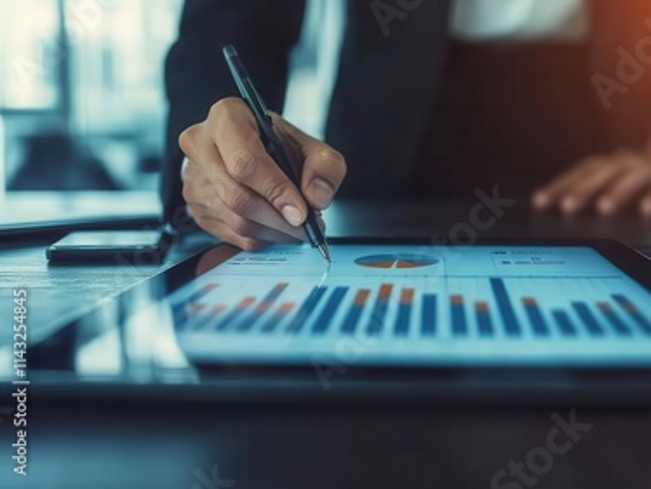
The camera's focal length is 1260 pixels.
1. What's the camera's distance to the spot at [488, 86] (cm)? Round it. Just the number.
119
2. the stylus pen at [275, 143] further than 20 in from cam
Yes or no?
Yes
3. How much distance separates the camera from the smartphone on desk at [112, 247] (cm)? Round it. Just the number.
66
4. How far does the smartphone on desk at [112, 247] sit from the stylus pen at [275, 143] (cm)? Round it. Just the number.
10
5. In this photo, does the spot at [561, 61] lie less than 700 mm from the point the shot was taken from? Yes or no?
No
